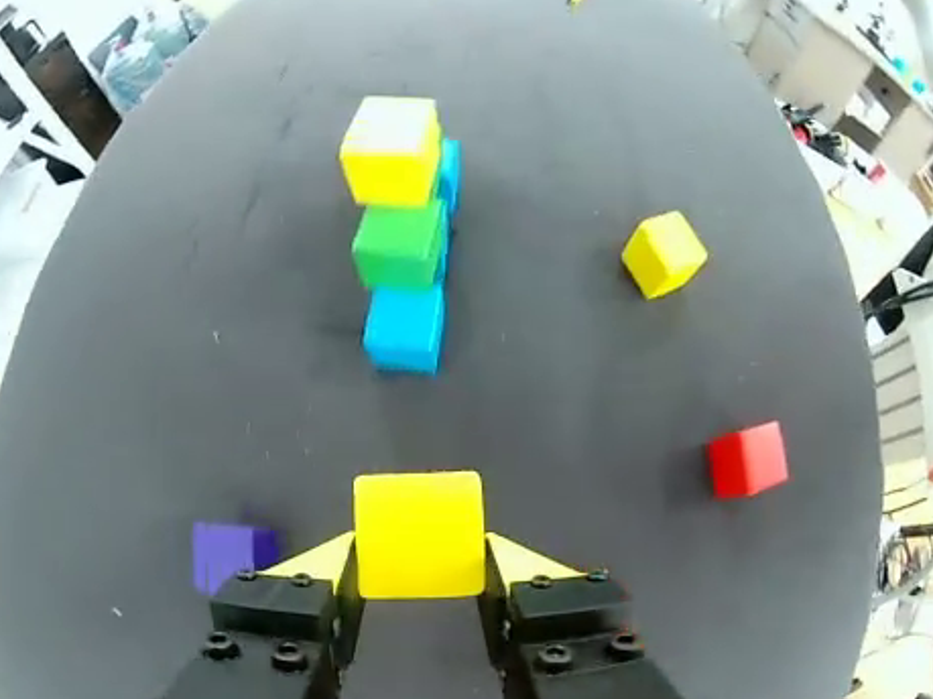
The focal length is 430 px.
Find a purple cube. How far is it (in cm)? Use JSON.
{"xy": [226, 549], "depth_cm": 15.5}
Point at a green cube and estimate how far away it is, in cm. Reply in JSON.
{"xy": [397, 244], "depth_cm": 15.7}
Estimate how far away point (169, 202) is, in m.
0.26
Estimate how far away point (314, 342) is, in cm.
21.2
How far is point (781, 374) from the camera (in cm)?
18.9
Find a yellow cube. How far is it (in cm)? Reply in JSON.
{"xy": [421, 525], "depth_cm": 10.4}
